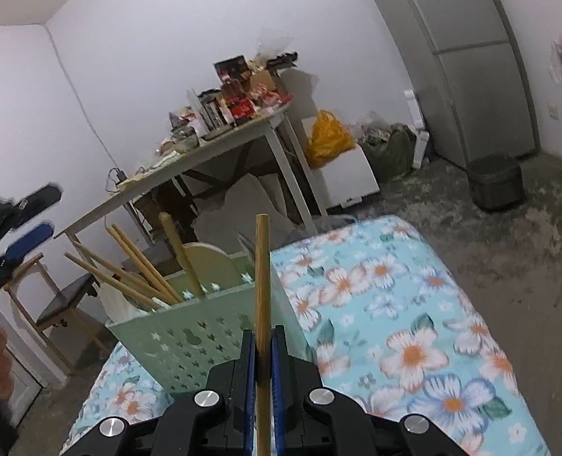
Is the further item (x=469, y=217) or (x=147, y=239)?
(x=147, y=239)

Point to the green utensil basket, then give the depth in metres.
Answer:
(189, 348), 0.280 metres

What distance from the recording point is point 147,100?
89.33 inches

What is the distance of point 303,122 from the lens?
2.235 meters

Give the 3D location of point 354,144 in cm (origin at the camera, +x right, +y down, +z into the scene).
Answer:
(48.9, -56.1, 195.4)

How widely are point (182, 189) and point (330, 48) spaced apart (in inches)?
62.74

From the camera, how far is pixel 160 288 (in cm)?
28.9

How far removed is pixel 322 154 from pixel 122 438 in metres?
1.939

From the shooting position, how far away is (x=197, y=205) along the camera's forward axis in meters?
1.765

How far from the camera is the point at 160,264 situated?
148.8 centimetres

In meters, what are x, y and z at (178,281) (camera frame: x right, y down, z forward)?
(-0.112, 0.057, 0.320)

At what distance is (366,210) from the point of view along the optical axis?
70.53 inches

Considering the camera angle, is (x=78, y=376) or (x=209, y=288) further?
(x=78, y=376)

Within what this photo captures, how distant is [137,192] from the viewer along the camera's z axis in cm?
116.5

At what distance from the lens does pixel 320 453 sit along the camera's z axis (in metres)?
0.060

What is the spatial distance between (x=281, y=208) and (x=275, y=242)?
19.8cm

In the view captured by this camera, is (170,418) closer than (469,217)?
Yes

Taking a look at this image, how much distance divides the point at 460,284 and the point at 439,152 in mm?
1356
